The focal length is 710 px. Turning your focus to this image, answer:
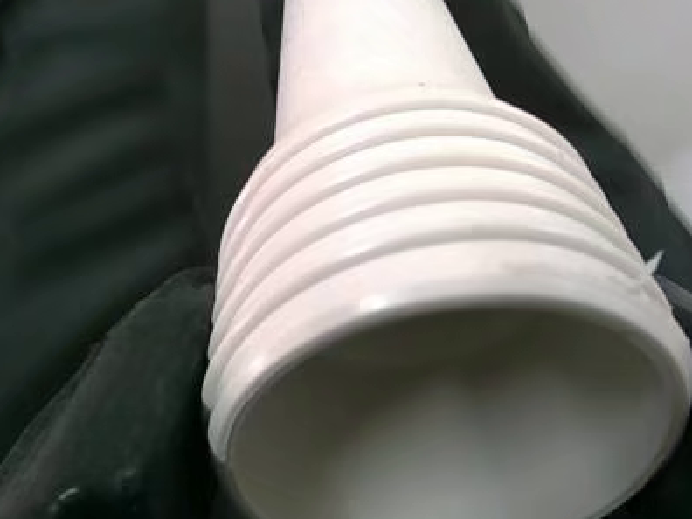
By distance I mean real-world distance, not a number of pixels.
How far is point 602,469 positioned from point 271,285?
0.041 metres

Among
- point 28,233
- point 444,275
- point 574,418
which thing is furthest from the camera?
point 28,233

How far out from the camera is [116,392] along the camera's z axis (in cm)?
6.5

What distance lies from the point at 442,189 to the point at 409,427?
0.135ft

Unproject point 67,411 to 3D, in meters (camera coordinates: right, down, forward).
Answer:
(-0.025, 0.014, 0.064)

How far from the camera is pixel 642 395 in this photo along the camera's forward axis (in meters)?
0.071

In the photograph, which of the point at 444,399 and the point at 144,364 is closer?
the point at 144,364

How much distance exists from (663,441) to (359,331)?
1.37 inches

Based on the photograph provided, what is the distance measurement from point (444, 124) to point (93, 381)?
4.2cm

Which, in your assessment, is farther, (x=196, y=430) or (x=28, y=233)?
(x=28, y=233)

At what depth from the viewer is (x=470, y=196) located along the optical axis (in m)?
0.062

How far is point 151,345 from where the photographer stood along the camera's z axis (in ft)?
0.231

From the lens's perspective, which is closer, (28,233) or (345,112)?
(345,112)

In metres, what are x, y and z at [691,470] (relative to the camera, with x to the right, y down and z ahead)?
(0.034, 0.021, 0.069)

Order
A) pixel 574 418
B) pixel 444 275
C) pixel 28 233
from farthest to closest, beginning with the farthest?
pixel 28 233 > pixel 574 418 > pixel 444 275

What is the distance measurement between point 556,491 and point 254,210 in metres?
0.046

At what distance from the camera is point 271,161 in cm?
7.7

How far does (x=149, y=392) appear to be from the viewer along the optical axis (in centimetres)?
6.5

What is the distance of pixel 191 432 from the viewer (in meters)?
0.067

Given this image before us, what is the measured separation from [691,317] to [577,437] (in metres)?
0.019

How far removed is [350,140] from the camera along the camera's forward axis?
0.069 metres

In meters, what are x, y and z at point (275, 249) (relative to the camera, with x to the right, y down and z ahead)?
(-0.007, -0.001, 0.066)

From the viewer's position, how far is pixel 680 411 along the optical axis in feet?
0.218
